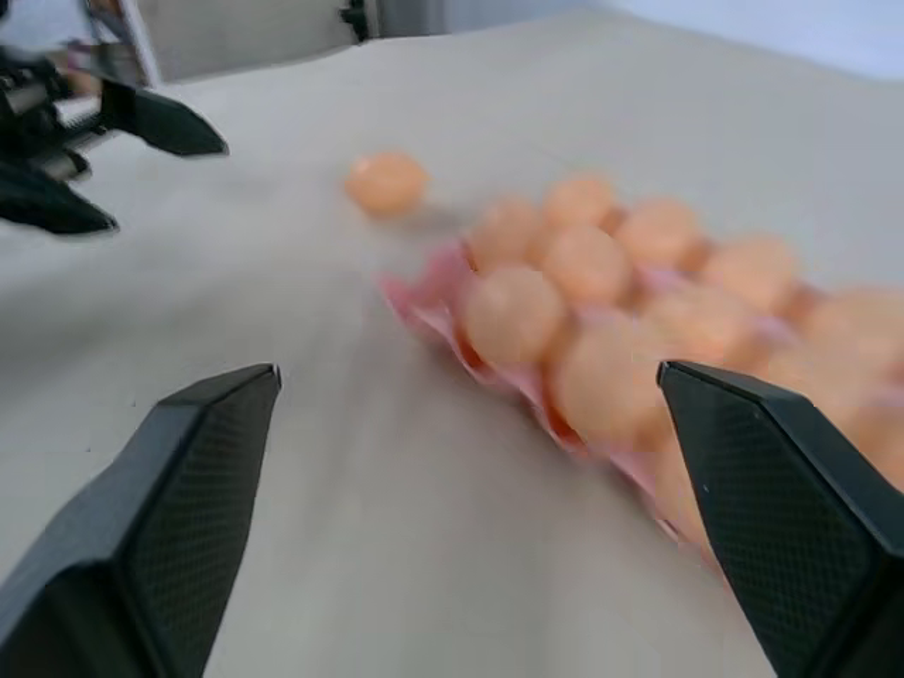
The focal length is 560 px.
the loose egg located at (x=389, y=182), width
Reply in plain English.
Probably around 5.0 centimetres.

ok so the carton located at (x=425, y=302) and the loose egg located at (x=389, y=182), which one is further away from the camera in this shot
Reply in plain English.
It would be the loose egg.

